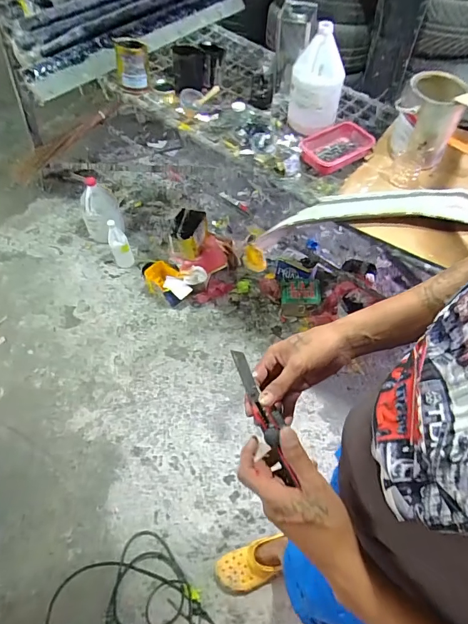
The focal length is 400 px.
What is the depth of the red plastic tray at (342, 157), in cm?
123.6
